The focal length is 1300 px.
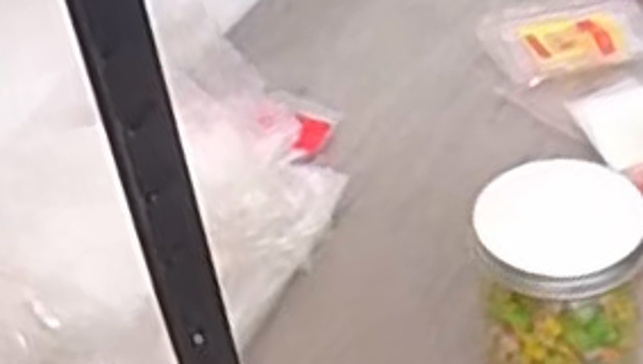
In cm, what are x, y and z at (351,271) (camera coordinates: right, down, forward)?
(1.9, 5.7, 82.3)

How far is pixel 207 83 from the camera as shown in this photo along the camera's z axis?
2.717ft

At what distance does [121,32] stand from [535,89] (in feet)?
1.916

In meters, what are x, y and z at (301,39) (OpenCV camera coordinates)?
(-0.016, -0.115, 1.058)

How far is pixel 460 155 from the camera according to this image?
0.904 m

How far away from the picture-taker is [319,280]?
2.691ft

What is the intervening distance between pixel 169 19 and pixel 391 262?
0.205 m

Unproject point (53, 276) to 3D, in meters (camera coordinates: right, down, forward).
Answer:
(-0.132, 0.047, 0.660)

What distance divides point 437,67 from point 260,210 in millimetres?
265

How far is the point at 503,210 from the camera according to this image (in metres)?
0.664

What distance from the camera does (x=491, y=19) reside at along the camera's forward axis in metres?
1.039

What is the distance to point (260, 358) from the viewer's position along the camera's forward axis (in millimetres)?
779

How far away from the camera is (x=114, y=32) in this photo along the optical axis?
0.414 meters

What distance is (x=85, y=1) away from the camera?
1.306 feet

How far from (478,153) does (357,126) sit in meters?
0.097

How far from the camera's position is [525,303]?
0.654 metres

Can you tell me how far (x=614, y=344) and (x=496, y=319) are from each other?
0.211 feet

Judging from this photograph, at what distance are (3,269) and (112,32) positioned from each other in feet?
0.941
